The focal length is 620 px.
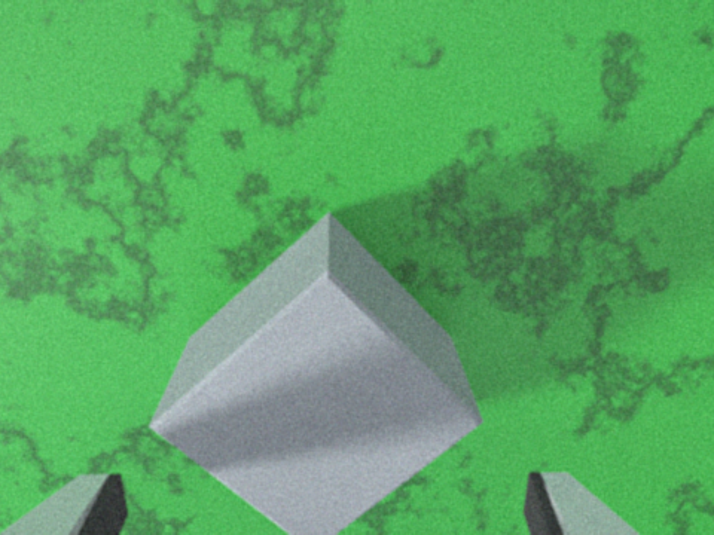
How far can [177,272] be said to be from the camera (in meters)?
0.15

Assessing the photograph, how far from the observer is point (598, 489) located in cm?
18.5

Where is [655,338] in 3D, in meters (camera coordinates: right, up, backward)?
(0.082, -0.019, -0.167)

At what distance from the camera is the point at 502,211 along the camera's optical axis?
152 millimetres

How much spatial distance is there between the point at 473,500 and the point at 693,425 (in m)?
0.07

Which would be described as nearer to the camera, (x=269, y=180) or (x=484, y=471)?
(x=269, y=180)

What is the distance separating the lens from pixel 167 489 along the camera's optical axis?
0.584ft

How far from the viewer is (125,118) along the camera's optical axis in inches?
5.55

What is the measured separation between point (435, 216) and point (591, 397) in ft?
0.23

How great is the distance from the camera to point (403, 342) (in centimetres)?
12.1

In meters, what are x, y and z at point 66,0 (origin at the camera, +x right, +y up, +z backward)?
(-0.061, 0.056, -0.132)

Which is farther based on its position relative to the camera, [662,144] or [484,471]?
[484,471]

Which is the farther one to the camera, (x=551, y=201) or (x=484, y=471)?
(x=484, y=471)

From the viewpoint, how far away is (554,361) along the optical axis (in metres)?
0.17

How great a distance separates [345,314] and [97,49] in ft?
0.26

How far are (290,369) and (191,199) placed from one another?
0.172 feet

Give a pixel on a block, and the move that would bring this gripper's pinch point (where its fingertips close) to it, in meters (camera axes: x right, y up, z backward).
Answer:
(317,387), offset (-0.002, 0.020, -0.001)

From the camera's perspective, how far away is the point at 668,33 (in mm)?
138
